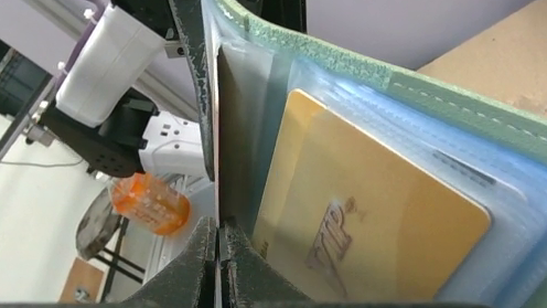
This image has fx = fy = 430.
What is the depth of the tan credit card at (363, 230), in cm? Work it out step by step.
True size ~ 5.9 cm
Endpoints: (270, 171), (444, 282)
Apparent size = sqrt((444 - 270)**2 + (282 - 171)**2) = 206 px
Distance from the camera = focal length * true size / apparent size = 430 * 5.9 / 206 = 12.3 cm
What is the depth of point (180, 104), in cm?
81.3
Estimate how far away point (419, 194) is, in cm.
10.1
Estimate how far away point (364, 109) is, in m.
0.105
